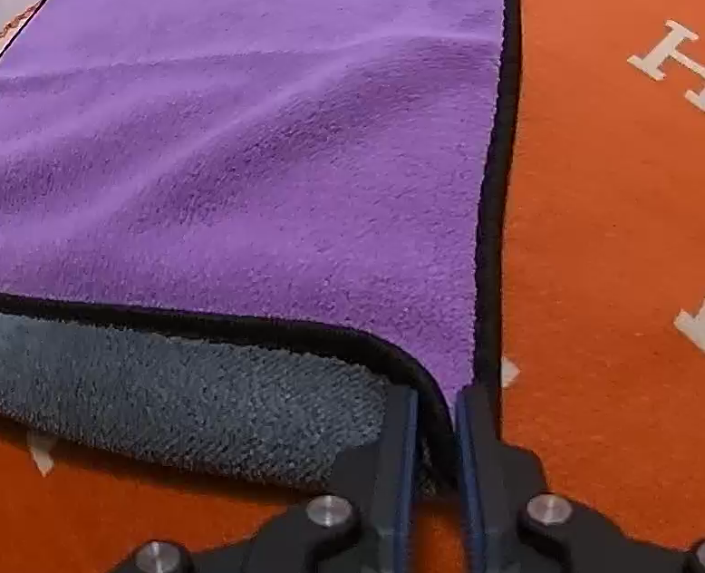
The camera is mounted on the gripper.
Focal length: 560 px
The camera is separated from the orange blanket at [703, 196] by 6.2 inches.
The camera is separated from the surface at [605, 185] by 6.5 inches.
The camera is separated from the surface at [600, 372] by 5.5 inches.
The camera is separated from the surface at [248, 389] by 5.4 inches.
